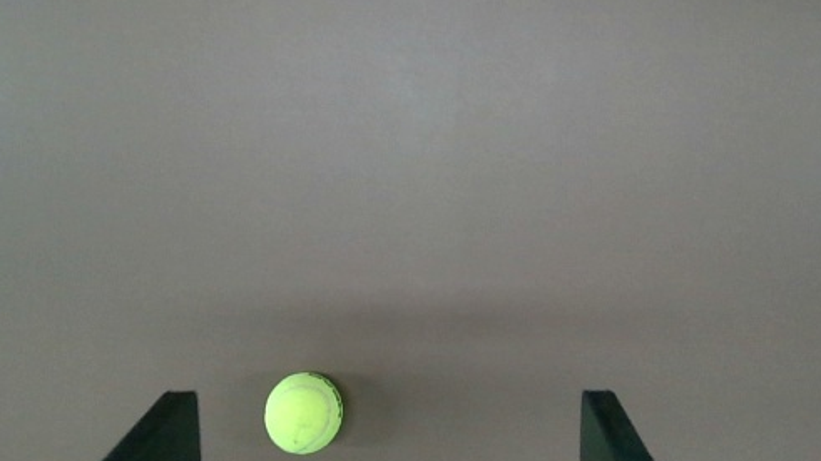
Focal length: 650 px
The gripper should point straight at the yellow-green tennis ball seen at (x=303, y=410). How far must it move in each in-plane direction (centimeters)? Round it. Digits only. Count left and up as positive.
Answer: 10, -18
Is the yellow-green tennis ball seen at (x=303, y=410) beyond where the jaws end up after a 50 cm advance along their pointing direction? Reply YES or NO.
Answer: NO
